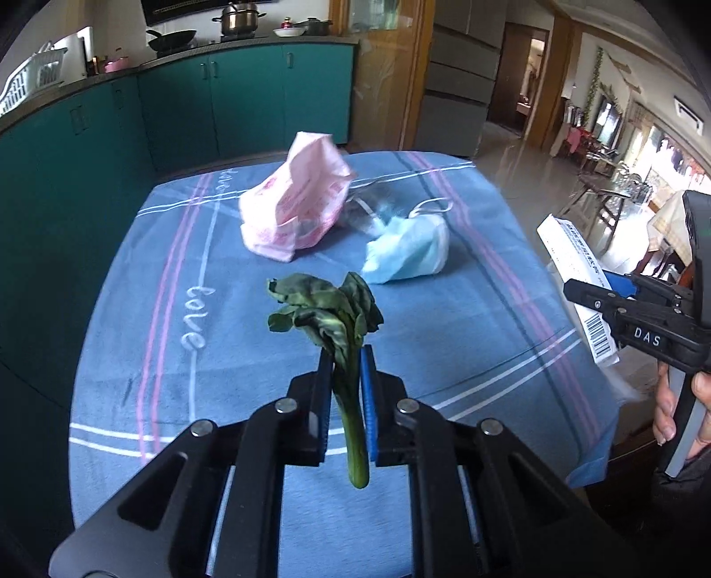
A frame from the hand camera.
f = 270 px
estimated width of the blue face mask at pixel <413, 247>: 5 cm
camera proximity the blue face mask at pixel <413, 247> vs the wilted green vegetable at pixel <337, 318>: The wilted green vegetable
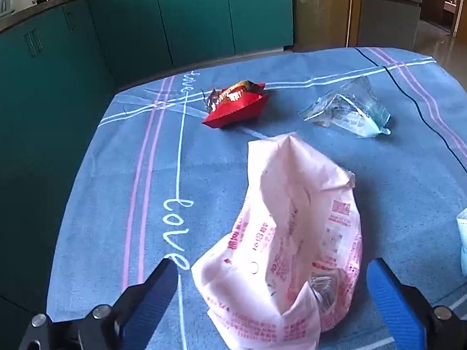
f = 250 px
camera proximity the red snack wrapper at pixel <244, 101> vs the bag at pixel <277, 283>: The bag
